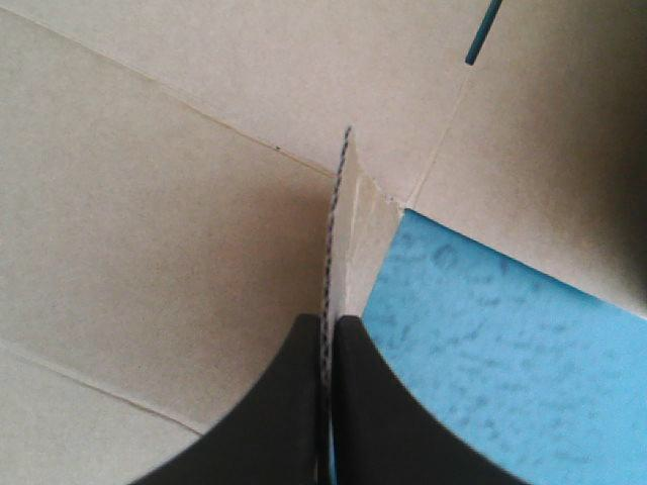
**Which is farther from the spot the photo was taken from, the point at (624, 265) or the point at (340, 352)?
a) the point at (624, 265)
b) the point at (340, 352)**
a

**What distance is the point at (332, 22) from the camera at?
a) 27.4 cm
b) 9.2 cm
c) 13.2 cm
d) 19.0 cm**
d

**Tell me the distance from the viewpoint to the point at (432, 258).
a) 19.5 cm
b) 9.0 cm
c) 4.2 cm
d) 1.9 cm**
a

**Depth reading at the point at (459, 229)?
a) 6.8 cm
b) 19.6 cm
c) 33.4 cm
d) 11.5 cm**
b

